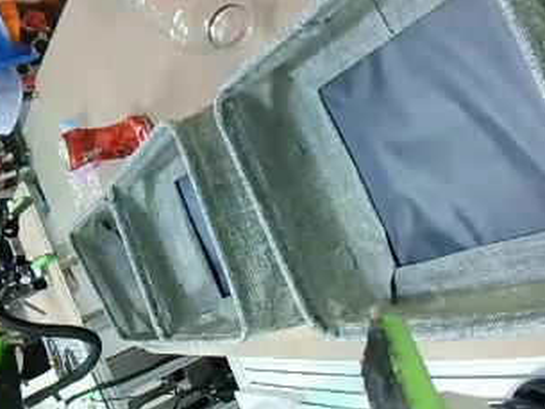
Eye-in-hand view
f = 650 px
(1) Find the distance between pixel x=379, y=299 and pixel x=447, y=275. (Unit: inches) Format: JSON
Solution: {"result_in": 3.0}
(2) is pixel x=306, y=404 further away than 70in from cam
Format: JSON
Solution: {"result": false}
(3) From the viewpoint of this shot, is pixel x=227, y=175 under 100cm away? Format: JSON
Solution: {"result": true}
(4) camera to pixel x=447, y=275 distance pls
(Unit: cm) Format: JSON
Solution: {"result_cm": 48.4}
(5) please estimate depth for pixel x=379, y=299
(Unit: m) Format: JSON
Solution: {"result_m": 0.541}
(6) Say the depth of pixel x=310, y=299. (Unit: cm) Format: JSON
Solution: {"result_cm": 52.1}
